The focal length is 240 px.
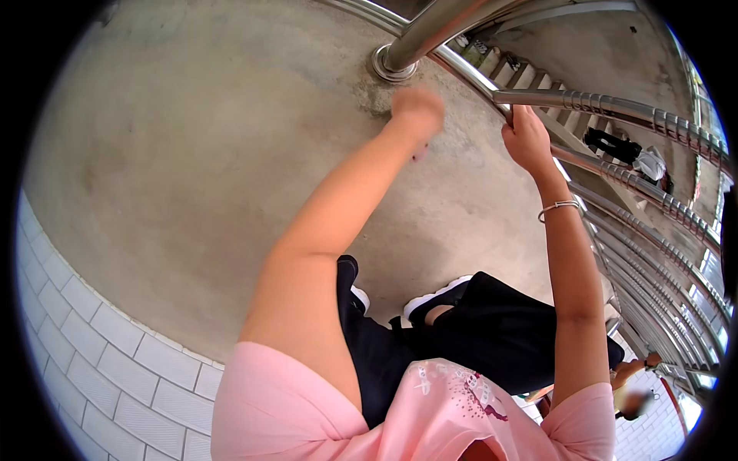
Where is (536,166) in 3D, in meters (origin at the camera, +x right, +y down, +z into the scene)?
(0.209, -0.105, 0.251)

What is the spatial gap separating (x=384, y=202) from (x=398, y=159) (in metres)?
0.228

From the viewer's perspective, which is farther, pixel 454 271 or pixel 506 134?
pixel 454 271

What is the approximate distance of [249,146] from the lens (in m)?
0.377

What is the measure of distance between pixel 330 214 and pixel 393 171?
0.094 metres

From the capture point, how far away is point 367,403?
15.2cm

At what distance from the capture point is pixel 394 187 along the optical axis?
473mm

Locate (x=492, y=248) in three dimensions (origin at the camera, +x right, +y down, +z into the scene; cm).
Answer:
(32.1, 1.0, 61.8)

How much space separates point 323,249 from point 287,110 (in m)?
0.312

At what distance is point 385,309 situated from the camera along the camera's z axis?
2.140 ft

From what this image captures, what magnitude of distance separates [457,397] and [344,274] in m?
0.246

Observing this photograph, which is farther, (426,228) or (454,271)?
(454,271)

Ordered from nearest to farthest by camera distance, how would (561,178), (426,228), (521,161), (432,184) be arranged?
(561,178)
(521,161)
(432,184)
(426,228)

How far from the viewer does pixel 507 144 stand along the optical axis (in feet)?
0.939

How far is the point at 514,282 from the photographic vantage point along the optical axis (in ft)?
2.419

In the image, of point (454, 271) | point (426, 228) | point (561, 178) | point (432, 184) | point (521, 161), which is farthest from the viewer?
point (454, 271)

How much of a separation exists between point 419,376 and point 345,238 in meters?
0.159

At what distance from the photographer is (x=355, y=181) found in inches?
9.28

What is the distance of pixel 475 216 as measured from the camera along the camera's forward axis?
0.554 meters

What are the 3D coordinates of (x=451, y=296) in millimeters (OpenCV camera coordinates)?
(187, 134, 585)

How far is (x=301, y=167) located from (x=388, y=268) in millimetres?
307

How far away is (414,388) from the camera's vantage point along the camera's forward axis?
7.40 inches

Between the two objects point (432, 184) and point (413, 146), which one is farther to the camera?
point (432, 184)
